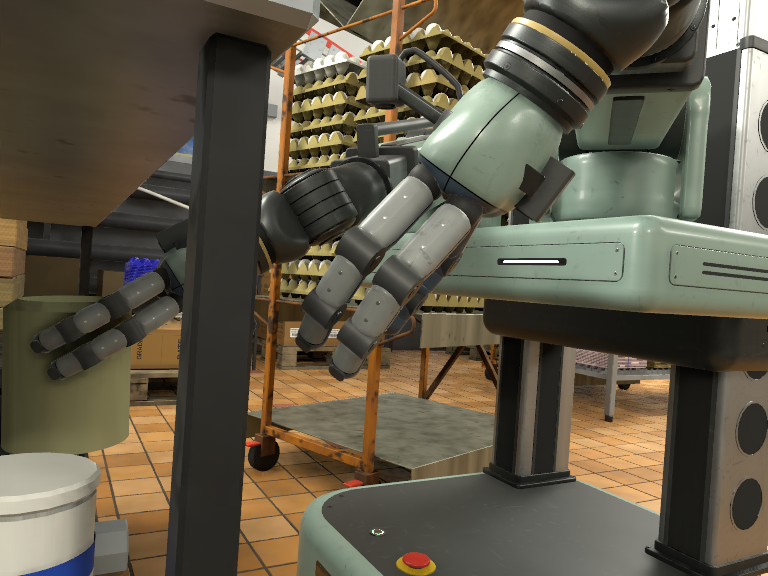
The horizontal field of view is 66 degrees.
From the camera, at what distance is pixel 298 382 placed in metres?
3.391

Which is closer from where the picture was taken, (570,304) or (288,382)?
(570,304)

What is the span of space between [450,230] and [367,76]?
105mm

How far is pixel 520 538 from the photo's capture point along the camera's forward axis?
818mm

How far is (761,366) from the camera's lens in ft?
2.424

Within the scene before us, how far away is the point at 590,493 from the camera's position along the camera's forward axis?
1.025 meters

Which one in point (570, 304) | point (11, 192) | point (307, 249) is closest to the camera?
point (307, 249)

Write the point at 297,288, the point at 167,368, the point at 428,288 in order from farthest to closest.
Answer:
the point at 167,368 > the point at 297,288 > the point at 428,288

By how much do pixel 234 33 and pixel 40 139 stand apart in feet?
0.905

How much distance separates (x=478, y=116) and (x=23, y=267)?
3494 millimetres

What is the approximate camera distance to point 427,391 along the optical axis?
2.362 meters

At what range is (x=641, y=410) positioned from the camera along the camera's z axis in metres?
3.244

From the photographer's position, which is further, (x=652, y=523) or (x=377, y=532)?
(x=652, y=523)

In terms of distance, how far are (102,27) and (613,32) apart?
212 mm

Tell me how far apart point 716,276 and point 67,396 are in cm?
57.6

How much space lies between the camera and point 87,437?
0.464 meters

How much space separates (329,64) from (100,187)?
1.253m

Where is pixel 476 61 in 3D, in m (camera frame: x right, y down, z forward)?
(0.258, -0.632, 1.662)

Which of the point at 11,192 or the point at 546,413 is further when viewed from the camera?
the point at 546,413

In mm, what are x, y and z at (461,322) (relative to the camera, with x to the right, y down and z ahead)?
(205, 91, 1574)

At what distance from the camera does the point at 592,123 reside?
1.736 feet

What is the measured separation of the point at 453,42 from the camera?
155.2cm

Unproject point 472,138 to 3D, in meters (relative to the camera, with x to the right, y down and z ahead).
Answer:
(0.041, -0.068, 0.272)
